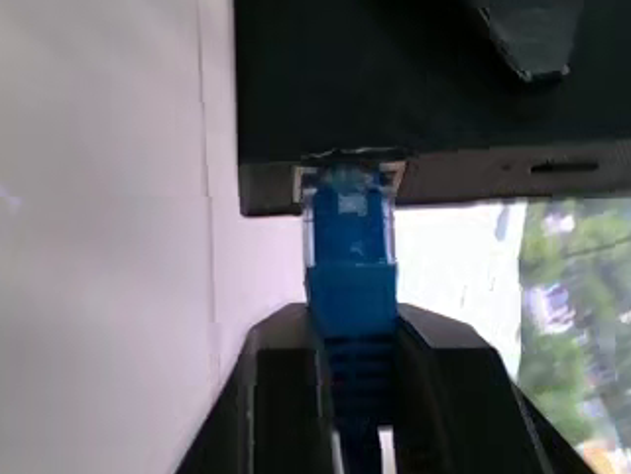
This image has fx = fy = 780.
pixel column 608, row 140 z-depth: 9.8 centimeters
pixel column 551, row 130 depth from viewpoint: 9.8 centimeters
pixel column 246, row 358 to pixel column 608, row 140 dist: 5.1 centimeters
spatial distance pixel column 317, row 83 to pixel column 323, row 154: 0.9 centimeters
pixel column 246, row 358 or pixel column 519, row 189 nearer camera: Pixel column 246, row 358
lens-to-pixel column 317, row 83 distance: 9.7 centimeters
